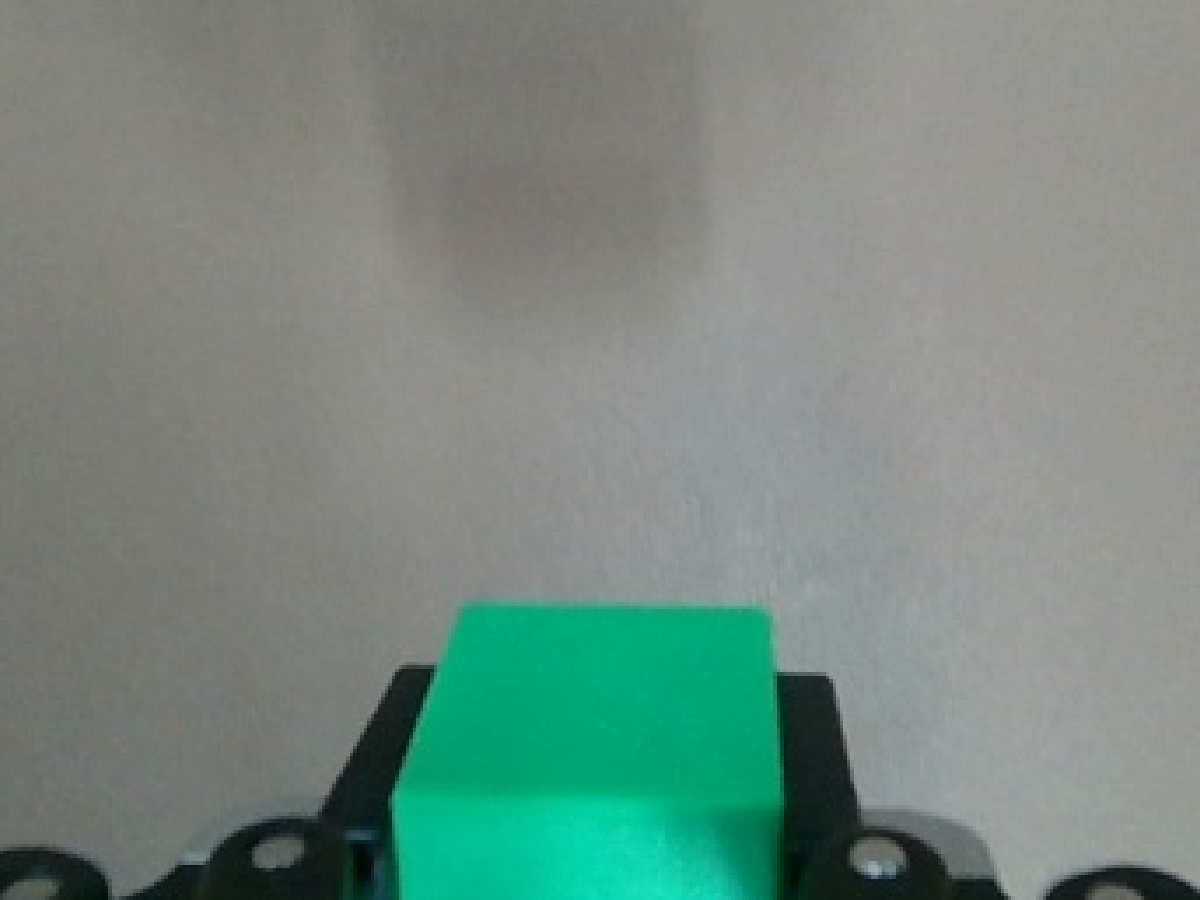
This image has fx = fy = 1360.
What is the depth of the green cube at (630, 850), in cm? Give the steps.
Real span: about 3.2 cm
Edge pixels: (397, 850), (778, 850)
Span in the image = 778 - 397 = 381 px
Distance = focal length * real span / span in the image = 1360 * 3.2 / 381 = 11.4 cm
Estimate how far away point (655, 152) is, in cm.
23.0
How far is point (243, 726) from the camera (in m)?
0.256
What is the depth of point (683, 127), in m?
0.229
